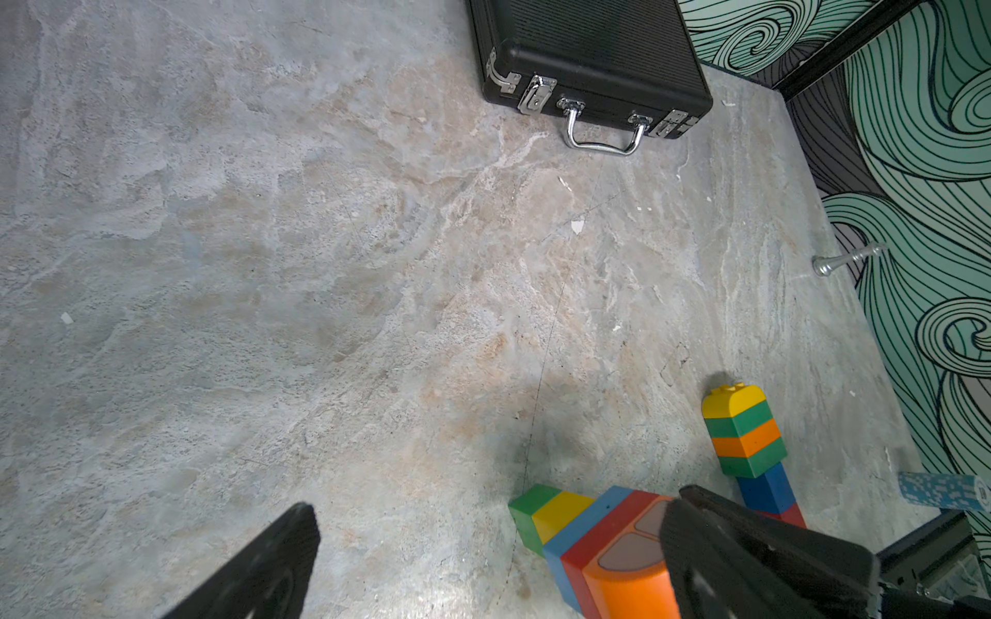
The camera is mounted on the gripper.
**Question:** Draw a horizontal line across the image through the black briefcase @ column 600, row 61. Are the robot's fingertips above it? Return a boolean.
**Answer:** false

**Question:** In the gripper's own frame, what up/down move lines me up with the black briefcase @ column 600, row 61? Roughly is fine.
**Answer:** 15 cm up

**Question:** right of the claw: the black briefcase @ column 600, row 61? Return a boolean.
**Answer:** true

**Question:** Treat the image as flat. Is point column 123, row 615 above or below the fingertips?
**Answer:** below

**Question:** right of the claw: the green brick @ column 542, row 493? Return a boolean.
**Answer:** true

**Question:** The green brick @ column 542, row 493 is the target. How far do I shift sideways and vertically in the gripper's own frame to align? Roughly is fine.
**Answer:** 4 cm right; 15 cm down

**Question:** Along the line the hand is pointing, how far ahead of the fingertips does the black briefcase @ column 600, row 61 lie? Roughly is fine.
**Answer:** about 38 cm

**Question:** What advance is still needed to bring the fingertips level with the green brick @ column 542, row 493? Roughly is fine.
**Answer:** about 12 cm

